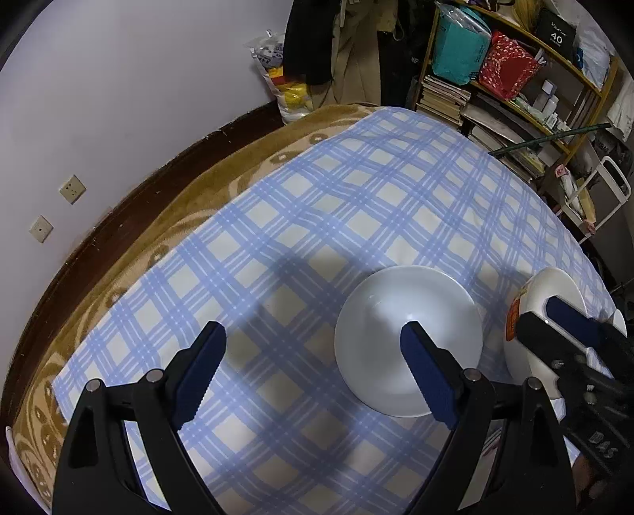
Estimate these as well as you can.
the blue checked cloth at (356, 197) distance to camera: 27 cm.
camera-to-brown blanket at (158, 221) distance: 38 cm.
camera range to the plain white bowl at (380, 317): 18 cm.
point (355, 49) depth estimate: 66 cm.
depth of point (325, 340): 20 cm.
